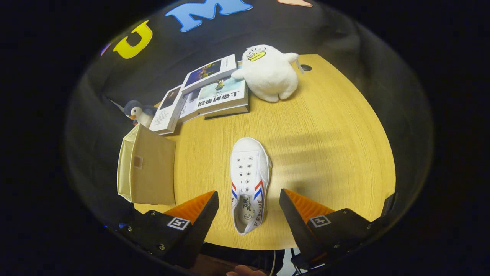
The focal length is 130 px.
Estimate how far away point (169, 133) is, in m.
0.47
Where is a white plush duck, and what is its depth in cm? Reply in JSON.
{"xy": [267, 73], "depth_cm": 26.3}
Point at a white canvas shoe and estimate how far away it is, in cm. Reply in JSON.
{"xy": [249, 183], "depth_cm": 23.6}
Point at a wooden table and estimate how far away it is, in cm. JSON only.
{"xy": [325, 146], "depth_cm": 26.3}
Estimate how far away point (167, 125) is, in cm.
38.6
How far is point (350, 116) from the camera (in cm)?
26.2
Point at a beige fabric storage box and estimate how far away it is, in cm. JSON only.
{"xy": [147, 170], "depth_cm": 27.4}
